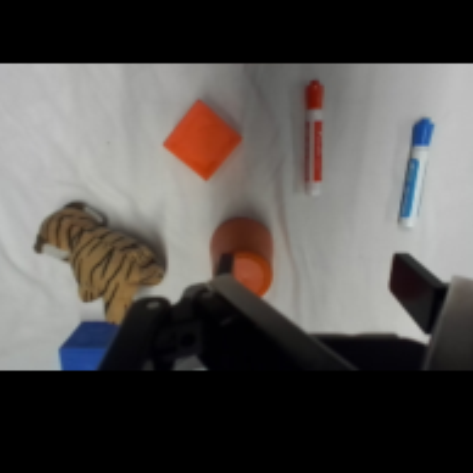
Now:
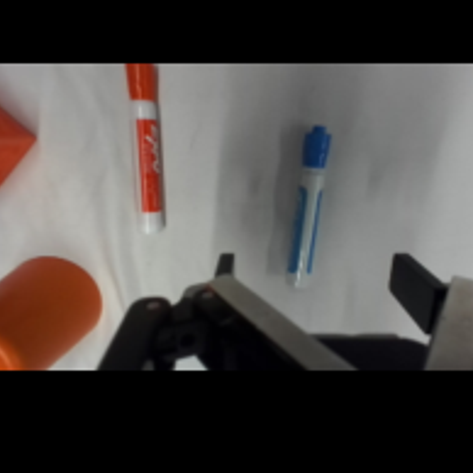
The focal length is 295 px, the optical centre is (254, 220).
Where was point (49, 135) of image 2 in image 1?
[250, 135]
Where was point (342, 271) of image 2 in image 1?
[437, 216]
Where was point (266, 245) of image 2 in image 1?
[386, 200]
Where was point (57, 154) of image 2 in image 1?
[253, 147]
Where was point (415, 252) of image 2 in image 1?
out of view
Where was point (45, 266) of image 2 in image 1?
[246, 223]
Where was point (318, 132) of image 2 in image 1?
[428, 121]
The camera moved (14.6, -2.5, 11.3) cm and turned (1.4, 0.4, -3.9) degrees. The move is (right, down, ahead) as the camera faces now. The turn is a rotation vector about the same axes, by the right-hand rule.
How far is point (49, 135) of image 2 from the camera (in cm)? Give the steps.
Same point in image 1: (250, 135)
Lens distortion: small
With the camera's turn undone = (250, 135) rotated by (-1.4, -0.4, 3.9) degrees = (253, 143)
Parallax in x = 253 - 49 = 204 px
Pixels from centre = 253 - 254 = -1 px
Depth = (focal length * move right - pixels from centre * move ahead) / parallax = (295 * 14.6 - (-1) * 11.3) / 204 = (4307 - (-11.3)) / 204 = 4318.3 / 204 = 21.2 cm
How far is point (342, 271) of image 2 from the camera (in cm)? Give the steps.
Same point in image 1: (437, 216)
Lens distortion: small
With the camera's turn undone = (437, 216) rotated by (-1.4, -0.4, 3.9) degrees = (434, 236)
Parallax in x = 434 - 342 = 92 px
Pixels from centre = 434 - 254 = 180 px
Depth = (focal length * move right - pixels from centre * move ahead) / parallax = (295 * 14.6 - 180 * 11.3) / 92 = (4307 - 2034) / 92 = 2273 / 92 = 24.7 cm
